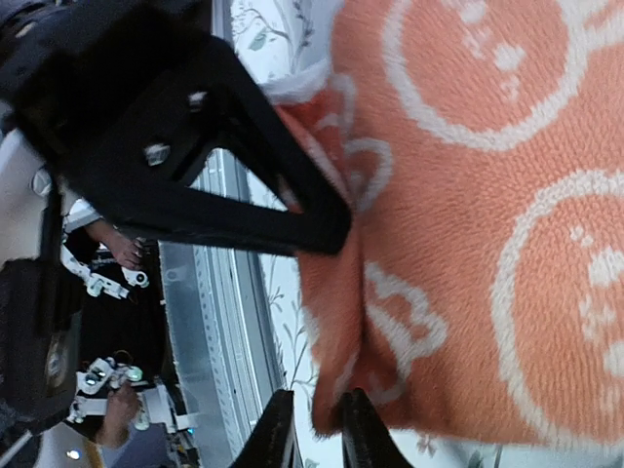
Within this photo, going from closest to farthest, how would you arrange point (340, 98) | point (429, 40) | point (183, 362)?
point (429, 40) → point (340, 98) → point (183, 362)

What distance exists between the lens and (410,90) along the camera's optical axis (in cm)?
8.5

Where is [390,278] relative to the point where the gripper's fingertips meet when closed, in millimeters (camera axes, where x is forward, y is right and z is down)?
(4, 22, -38)

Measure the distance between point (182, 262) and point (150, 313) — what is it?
1.988 feet

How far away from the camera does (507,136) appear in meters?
0.068

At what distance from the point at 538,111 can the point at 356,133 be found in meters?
0.056

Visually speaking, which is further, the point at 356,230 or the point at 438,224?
the point at 356,230

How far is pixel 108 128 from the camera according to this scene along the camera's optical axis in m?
0.075

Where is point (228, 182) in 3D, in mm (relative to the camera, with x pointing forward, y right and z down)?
(244, -64, -37)

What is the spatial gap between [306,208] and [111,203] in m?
0.057

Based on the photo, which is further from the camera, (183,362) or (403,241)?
(183,362)

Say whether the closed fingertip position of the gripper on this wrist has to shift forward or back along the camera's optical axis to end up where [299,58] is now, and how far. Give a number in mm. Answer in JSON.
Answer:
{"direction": "forward", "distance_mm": 58}

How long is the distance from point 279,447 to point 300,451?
0.453 feet

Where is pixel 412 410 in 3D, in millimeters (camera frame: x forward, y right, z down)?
(85, 29, 53)

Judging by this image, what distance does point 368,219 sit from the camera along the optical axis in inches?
4.07

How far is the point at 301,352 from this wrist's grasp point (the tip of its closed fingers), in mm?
70

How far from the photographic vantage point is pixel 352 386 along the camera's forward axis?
0.095 metres

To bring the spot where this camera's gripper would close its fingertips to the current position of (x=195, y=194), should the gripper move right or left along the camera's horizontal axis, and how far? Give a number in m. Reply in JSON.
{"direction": "left", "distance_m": 0.034}

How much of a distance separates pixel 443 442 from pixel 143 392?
999mm

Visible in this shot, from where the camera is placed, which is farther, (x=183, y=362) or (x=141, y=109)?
(x=183, y=362)

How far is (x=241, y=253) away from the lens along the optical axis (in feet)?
0.785

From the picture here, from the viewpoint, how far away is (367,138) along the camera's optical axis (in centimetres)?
9.9

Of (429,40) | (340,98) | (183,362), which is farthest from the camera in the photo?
(183,362)

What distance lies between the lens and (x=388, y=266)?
0.320 ft

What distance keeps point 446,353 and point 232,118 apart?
98 millimetres

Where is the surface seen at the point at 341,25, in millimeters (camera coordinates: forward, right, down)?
(97, 9, -69)

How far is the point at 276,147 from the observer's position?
10.0 cm
